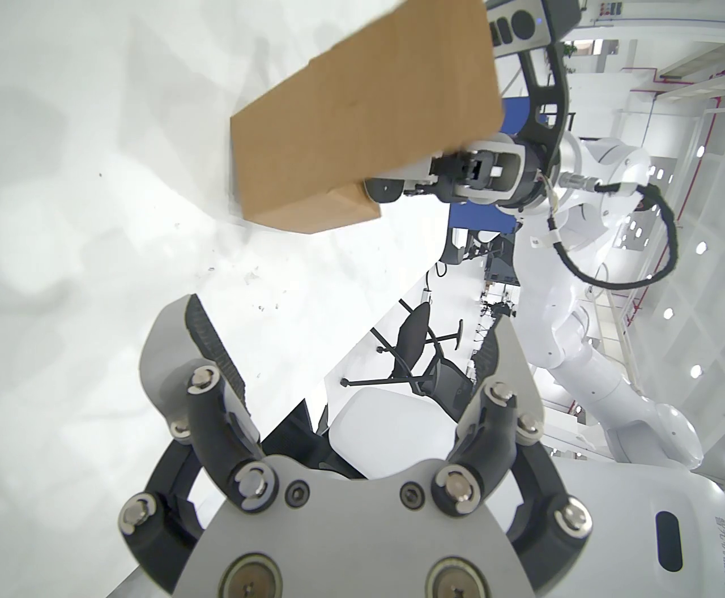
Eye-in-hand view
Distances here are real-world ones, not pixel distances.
What distance separates point (182, 413) from point (259, 205)? A rough figure will do.
0.16 meters
distance from camera to point (342, 201)? A rough figure will do.
0.19 meters
Point (182, 413) is it farther from camera than point (594, 58)?
no
Work out how far point (633, 348) is from the camera's viewpoint. A rough figure will do.
5.80 meters
Estimate, in the real 3D scene, the distance from point (594, 58) to point (345, 133). A rough figure will do.
7.72 meters
Say the depth of point (259, 205). A rough figure will do.
0.20 meters
